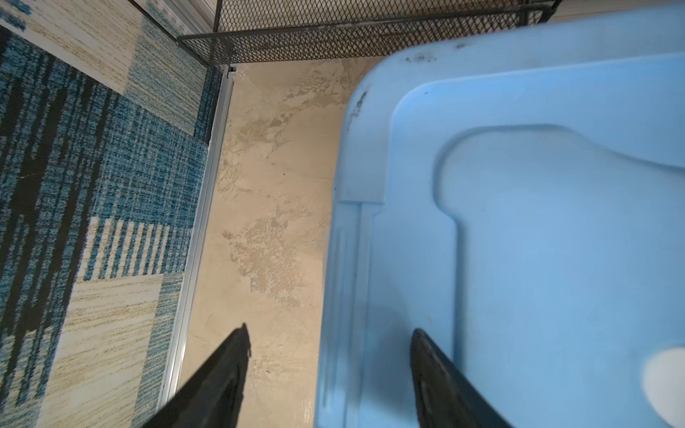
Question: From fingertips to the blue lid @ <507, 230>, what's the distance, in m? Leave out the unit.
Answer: 0.082

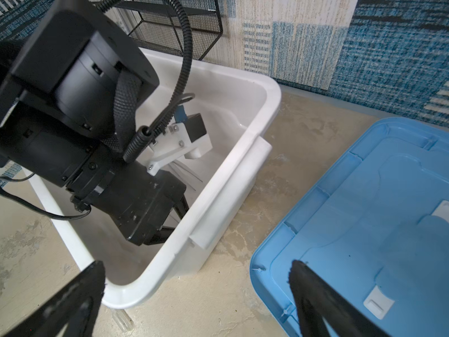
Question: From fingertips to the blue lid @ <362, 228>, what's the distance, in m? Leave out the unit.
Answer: 0.268

